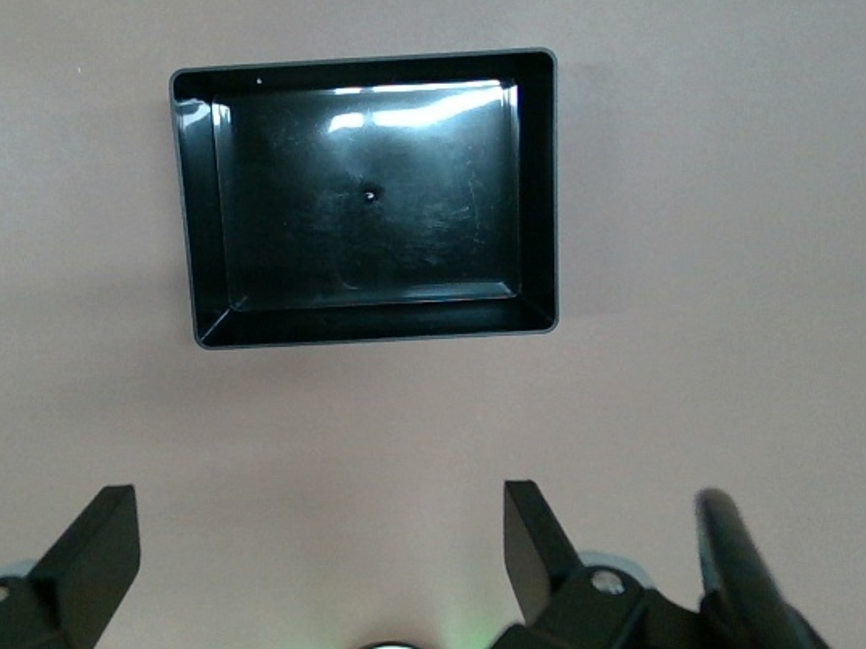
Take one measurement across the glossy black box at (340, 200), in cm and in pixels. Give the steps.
Actual size ≈ 32.5 cm
Endpoints: (183, 209), (553, 189)
Size in pixels = √((553 - 183)² + (209 - 189)²) = 371 px
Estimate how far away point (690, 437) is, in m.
0.663
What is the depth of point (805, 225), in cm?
62.3
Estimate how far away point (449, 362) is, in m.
0.656
